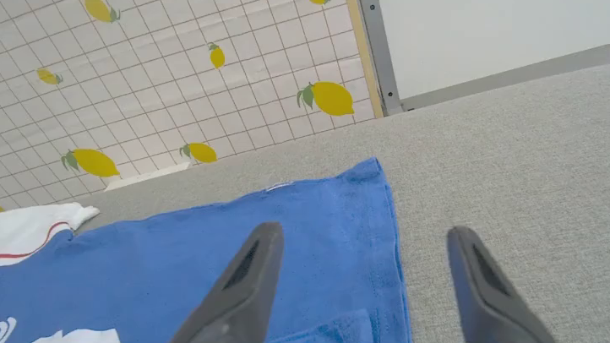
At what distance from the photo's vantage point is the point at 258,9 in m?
0.847

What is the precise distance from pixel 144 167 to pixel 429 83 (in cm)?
74.8

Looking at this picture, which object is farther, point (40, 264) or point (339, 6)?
point (339, 6)

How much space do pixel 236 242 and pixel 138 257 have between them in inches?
3.20

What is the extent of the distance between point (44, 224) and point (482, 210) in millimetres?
404

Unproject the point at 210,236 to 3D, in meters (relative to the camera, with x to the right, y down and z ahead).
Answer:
(-0.070, 0.049, 0.324)

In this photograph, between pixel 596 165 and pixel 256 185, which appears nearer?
pixel 596 165

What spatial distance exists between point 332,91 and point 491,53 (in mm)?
448

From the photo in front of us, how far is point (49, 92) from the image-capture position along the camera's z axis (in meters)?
0.959

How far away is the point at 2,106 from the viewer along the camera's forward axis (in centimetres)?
98.2

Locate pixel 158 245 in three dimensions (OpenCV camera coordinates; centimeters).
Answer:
(-11.2, 5.8, 33.6)

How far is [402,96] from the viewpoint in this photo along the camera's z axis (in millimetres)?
1112

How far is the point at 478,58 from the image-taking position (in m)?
1.049

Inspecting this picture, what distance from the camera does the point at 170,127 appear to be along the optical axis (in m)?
0.992

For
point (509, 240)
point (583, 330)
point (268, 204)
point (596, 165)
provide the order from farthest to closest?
point (268, 204) → point (596, 165) → point (509, 240) → point (583, 330)

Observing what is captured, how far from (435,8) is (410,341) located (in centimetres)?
96.5

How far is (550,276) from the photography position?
0.204 meters

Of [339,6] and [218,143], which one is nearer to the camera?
[339,6]

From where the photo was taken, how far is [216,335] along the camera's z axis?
0.075m

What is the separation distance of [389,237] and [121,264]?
208 mm

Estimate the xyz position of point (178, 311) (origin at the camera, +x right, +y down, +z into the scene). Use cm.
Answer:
(-7.8, 8.8, 26.7)

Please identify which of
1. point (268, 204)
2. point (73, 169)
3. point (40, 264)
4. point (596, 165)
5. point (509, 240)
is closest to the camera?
point (509, 240)

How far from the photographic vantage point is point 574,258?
210 millimetres
